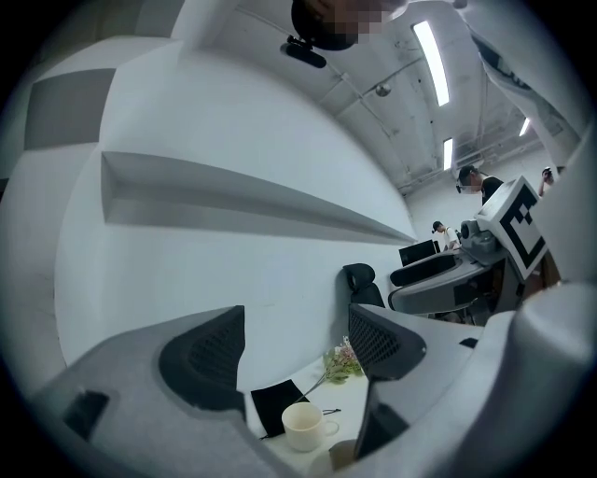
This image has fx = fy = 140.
In the actual world, pixel <420, 201> is how far from pixel <186, 235>? Measure in centimeters. -> 560.4
Of pixel <308, 287> and pixel <420, 201>, which one is farther from the camera? -> pixel <420, 201>
Tell me how much more distant pixel <339, 330> is than pixel <369, 313>. Measure in centimeters. -> 63.3
Work out whether pixel <186, 235> or pixel <353, 321> is the more distant one. -> pixel <186, 235>
Let me know the depth of pixel <342, 142>. Measure in centimeters. -> 134.7
